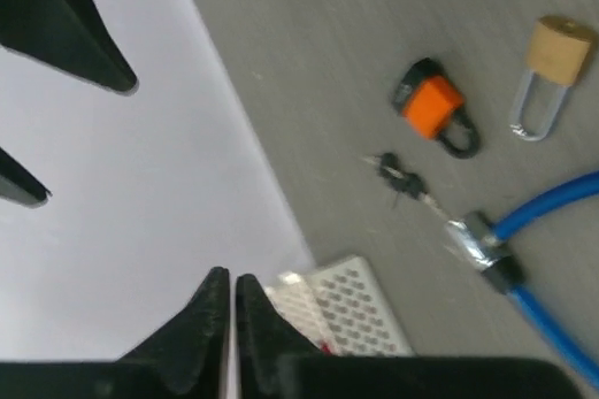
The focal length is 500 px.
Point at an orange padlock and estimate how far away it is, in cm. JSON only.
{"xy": [428, 100], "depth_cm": 34.2}
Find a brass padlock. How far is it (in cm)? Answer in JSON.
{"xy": [563, 39], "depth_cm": 24.3}
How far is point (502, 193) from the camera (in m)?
0.338
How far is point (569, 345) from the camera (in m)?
0.321
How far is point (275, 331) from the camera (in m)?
0.094
